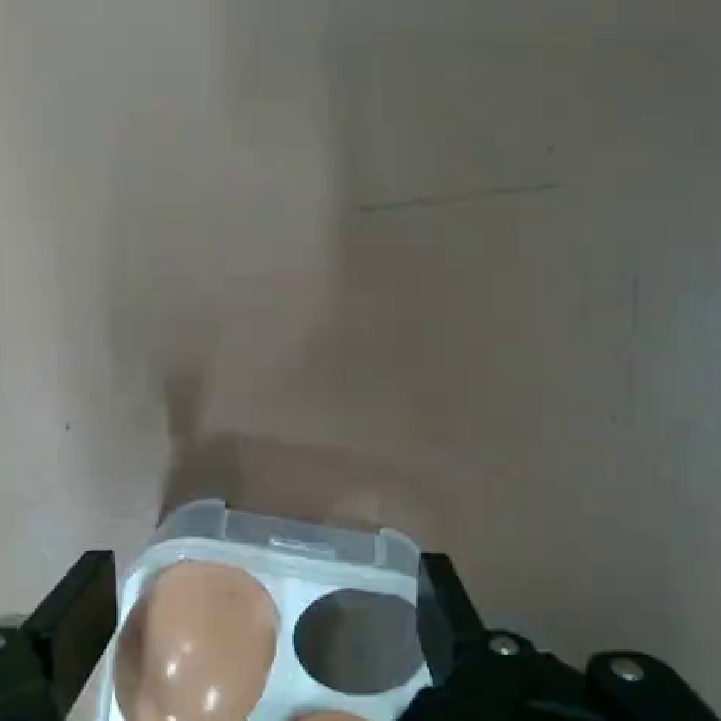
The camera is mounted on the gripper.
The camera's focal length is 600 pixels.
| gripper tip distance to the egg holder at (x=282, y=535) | 0.030 m |
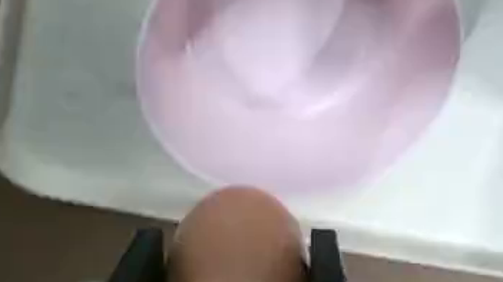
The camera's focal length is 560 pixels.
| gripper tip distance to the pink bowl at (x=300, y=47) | 0.110 m |
